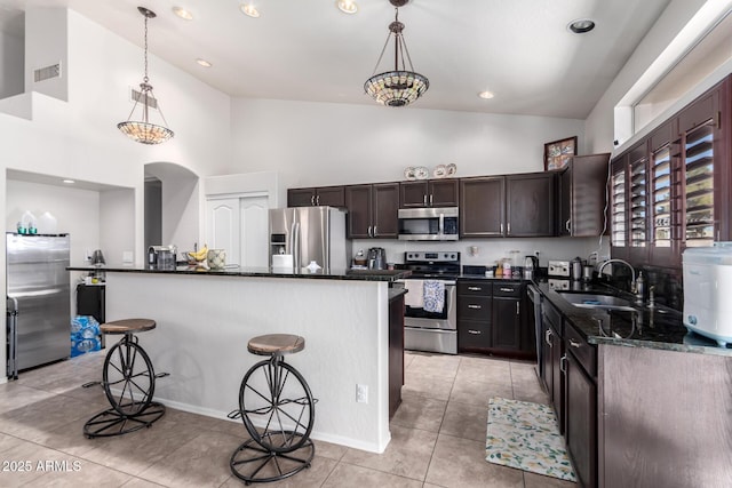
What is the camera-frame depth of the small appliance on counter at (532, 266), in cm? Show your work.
Edge pixels: (531, 255), (531, 280)
Real size across the view: about 30.9 cm
Size in pixels = 280 - 255 = 25 px
Focal length: about 360 px
Distance from the camera = focal length * real size / size in pixels = 360 * 30.9 / 25 = 445.0 cm
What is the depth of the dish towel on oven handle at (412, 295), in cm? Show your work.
Edge pixels: (414, 279), (414, 308)
Real size across the view: about 34.3 cm
Size in pixels = 308 - 279 = 29 px
Distance from the camera = focal length * real size / size in pixels = 360 * 34.3 / 29 = 425.8 cm
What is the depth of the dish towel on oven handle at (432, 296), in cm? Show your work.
Edge pixels: (434, 280), (433, 312)
Real size across the view: about 38.4 cm
Size in pixels = sqrt((434 - 433)^2 + (312 - 280)^2) = 32 px
Distance from the camera = focal length * real size / size in pixels = 360 * 38.4 / 32 = 432.0 cm
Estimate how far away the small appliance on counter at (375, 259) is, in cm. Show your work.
Edge pixels: (376, 246), (376, 269)
Real size across the view: about 32.4 cm
Size in pixels = 269 - 246 = 23 px
Distance from the camera = focal length * real size / size in pixels = 360 * 32.4 / 23 = 507.1 cm
